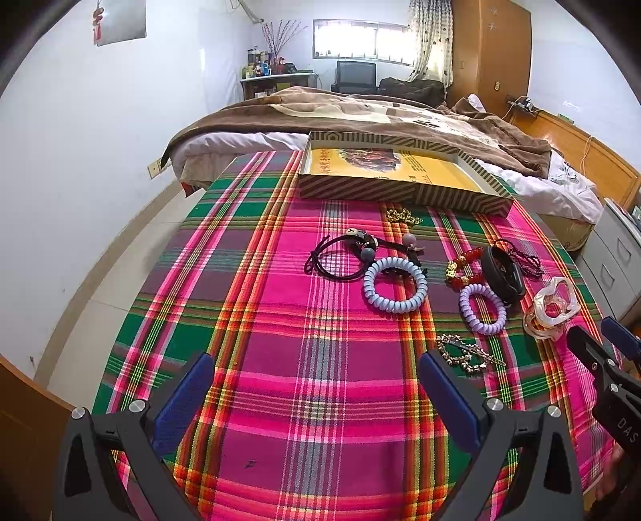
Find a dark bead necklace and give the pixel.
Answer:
(525, 257)

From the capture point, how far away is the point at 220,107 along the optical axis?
5.519ft

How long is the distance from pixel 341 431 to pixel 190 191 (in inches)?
39.09

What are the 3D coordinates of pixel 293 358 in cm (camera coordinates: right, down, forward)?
(-1.7, 5.4, 16.4)

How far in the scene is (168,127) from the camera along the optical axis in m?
1.174

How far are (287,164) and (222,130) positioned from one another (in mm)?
473

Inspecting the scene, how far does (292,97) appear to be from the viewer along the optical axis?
3.174 feet

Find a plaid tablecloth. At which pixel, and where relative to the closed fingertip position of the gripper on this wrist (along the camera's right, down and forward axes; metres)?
(305, 361), offset (-0.009, 0.020, 0.031)

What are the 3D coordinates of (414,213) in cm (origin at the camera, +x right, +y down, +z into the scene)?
(12.1, -8.4, 28.7)

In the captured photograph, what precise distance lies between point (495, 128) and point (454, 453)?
1865 mm

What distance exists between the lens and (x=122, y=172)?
0.930 m

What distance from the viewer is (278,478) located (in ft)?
0.353

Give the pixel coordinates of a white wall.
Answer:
[80, 160]

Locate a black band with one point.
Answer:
(503,275)

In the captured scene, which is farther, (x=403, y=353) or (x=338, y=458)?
(x=403, y=353)

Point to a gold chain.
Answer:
(403, 217)

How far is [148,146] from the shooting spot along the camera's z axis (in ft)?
3.481

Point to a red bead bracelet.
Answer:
(463, 261)

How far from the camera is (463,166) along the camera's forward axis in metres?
0.409

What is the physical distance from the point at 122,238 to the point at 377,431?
4.850 feet

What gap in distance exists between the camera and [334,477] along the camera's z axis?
0.108 m

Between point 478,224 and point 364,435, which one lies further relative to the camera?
point 478,224

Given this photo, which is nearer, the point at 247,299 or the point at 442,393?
the point at 442,393
